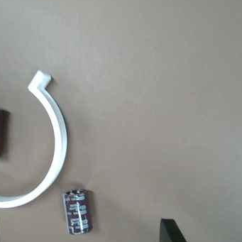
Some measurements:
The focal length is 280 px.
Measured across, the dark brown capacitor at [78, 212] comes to 1.1 inches.
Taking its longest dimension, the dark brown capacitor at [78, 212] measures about 2.0 inches.
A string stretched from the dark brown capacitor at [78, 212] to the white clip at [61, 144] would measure 3.2 inches.
